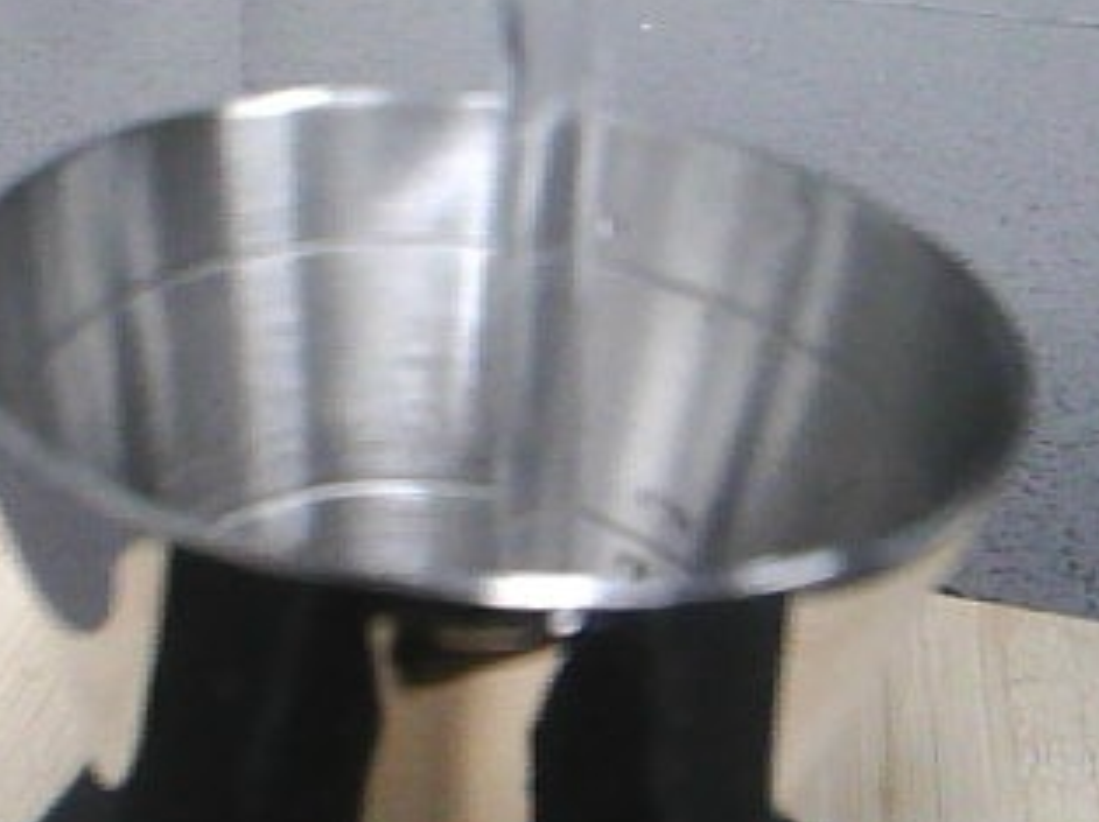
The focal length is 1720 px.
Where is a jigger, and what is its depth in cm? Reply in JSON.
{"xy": [439, 792], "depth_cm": 6.8}
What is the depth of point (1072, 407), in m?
0.432
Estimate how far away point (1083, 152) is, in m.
0.596
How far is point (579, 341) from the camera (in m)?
0.108
